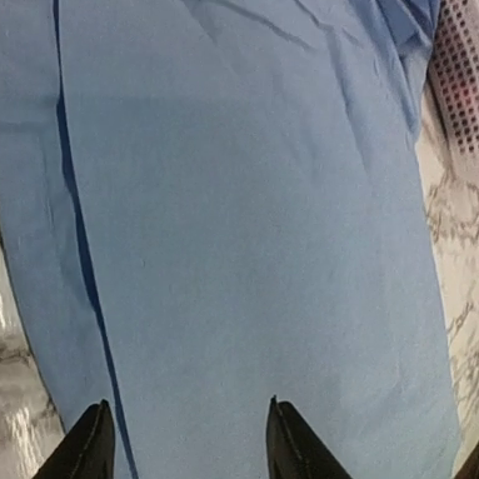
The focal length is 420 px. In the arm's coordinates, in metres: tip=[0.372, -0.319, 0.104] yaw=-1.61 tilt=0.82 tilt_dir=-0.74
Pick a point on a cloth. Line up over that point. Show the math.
Cloth: at (205, 64)
Spot straight below the gripper: (69, 359)
Gap right in the picture ≈ 0.076 m
Gap up in the picture ≈ 0.156 m
Picture right, in the arm's axes = (cos(yaw), sin(yaw)) = (cos(-1.61), sin(-1.61)) = (-0.039, -0.999)
Picture up, in the arm's axes = (-sin(yaw), cos(yaw)) = (0.999, -0.039)
Move = gap right × picture right + gap up × picture up = 0.076 × (-0.039, -0.999) + 0.156 × (0.999, -0.039) = (0.153, -0.082) m
Goal = tip + move = (0.372, -0.319) + (0.153, -0.082) = (0.525, -0.401) m
Length of the move = √(0.153² + (-0.082)²) = 0.174 m
Lined up before the move (within 0.02 m)? 0.174 ≥ 0.02, so no
